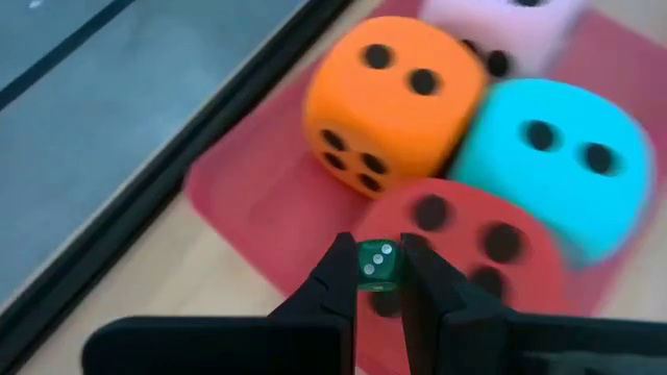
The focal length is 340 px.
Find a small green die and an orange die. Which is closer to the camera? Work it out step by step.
Small green die: pixel (378, 250), depth: about 9.7 cm
Orange die: pixel (399, 81), depth: about 16.6 cm
Comparison: 9.7 < 16.6
Answer: small green die
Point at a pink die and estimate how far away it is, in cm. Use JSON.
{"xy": [515, 30], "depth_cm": 17.8}
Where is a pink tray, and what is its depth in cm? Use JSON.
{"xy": [265, 194], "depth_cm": 23.0}
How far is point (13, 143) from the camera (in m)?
1.011
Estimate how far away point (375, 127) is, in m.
0.158
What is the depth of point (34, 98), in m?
1.068
